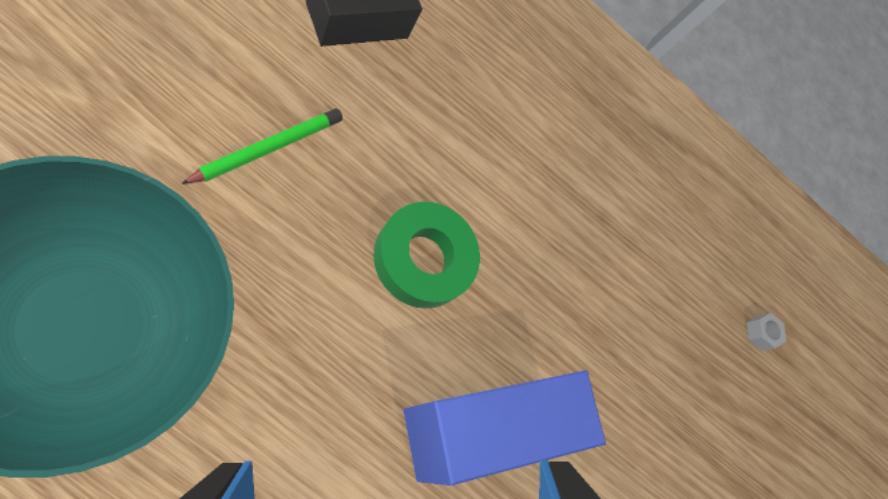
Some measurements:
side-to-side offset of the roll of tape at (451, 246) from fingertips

Right 0.6 inches

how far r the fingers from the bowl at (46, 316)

11.2 inches

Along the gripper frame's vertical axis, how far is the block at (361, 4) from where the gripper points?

Up 6.5 inches

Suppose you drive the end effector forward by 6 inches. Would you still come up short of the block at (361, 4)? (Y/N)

Y

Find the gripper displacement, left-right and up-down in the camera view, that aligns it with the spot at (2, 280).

Left 8.8 inches and up 0.0 inches

